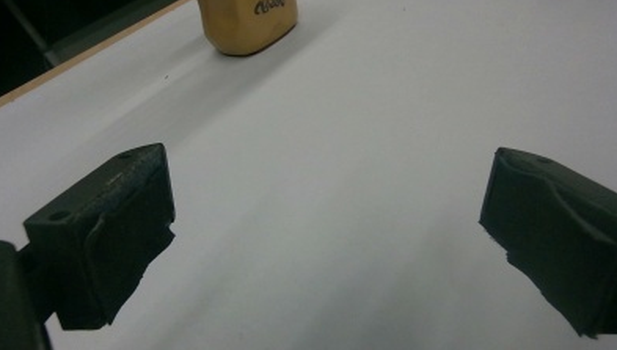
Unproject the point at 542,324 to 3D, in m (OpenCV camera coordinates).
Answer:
(0.075, 0.048, 0.110)

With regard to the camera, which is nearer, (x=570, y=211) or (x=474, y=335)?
(x=570, y=211)

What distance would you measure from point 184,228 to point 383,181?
101 mm

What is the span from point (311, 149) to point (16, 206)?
0.19 m

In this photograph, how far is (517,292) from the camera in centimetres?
11.8

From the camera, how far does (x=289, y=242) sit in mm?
151

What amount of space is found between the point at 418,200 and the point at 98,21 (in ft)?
5.75

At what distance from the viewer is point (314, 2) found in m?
0.34

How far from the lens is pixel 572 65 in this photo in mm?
193

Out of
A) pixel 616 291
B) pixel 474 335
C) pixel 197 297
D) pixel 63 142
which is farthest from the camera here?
pixel 63 142

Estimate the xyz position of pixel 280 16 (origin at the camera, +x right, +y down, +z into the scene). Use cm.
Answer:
(-2.3, -13.1, 27.9)

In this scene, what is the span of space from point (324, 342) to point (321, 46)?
0.22 m

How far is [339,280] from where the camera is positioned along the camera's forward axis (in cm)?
13.4

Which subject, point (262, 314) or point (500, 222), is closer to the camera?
point (500, 222)

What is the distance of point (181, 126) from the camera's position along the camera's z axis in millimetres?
233

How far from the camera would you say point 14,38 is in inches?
48.74

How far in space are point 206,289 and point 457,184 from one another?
119mm

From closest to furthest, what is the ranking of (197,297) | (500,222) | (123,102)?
1. (500,222)
2. (197,297)
3. (123,102)

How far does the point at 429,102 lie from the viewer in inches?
7.73

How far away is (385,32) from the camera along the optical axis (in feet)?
0.87

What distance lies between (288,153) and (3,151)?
239 millimetres

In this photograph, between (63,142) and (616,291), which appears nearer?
(616,291)

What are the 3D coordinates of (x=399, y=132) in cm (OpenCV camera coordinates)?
(4.9, -2.3, 18.5)
